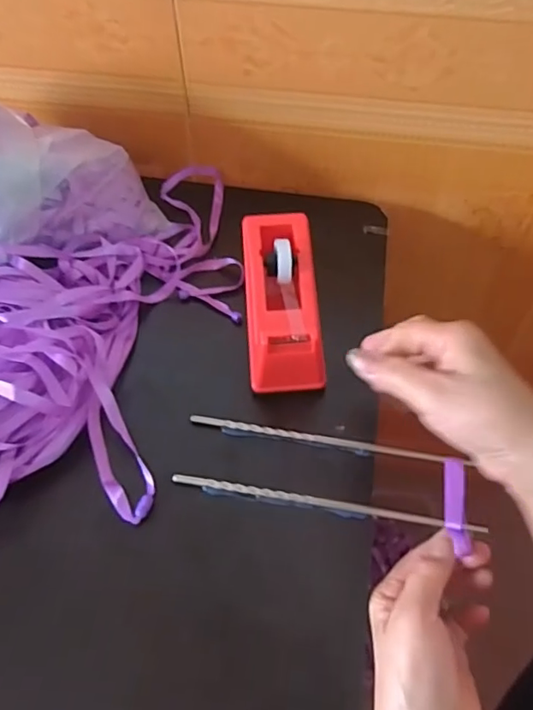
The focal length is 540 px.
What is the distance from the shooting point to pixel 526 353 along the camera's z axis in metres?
0.807

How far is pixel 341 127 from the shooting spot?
563 millimetres

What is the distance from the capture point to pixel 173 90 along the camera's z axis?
0.557 m

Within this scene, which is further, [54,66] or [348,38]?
[54,66]

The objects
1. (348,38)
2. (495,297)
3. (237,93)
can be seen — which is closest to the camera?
(348,38)

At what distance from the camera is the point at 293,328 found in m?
0.411

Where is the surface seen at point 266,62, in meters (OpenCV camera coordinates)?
(0.000, -0.288, 0.513)

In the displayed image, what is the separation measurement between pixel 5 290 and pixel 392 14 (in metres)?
0.413

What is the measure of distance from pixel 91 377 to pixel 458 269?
49.7 centimetres

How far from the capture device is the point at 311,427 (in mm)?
455

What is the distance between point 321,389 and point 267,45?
0.332m

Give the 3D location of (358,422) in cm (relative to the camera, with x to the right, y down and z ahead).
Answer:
(7.6, 5.4, 45.0)

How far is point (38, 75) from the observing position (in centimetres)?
58.7

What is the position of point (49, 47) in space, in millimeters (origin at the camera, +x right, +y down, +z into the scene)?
(-227, -320, 547)

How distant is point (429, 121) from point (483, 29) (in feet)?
0.325

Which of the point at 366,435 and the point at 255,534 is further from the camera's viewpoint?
the point at 366,435

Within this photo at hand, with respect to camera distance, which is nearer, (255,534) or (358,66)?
(255,534)

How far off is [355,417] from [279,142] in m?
0.326

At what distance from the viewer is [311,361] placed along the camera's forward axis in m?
0.418

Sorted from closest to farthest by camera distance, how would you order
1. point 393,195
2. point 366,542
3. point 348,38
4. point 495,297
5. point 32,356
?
1. point 366,542
2. point 32,356
3. point 348,38
4. point 393,195
5. point 495,297

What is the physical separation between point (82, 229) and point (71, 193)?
0.118 ft

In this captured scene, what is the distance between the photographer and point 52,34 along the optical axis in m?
0.532

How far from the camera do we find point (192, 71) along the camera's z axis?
0.533 metres
